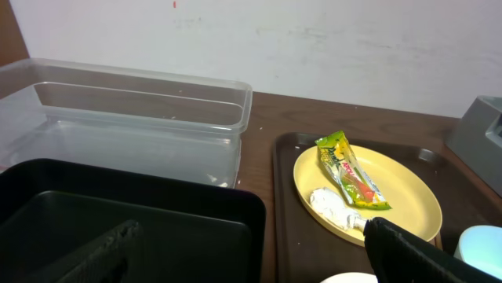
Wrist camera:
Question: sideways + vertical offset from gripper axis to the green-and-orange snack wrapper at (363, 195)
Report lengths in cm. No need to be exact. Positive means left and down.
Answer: (-14, +13)

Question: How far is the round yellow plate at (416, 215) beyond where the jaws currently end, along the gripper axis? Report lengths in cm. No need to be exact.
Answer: 18

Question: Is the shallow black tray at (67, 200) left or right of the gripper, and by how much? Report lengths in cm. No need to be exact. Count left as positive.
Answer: +21

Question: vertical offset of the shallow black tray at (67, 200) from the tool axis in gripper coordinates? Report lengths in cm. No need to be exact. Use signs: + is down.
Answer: +11

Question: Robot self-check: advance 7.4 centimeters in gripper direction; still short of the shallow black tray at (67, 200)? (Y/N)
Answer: Y.

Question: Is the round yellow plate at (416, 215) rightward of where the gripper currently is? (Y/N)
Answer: Y.

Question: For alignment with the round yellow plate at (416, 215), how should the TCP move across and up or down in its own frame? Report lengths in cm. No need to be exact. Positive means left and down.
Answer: (-21, +15)

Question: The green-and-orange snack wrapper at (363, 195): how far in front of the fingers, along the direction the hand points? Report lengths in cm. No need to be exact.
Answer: 19

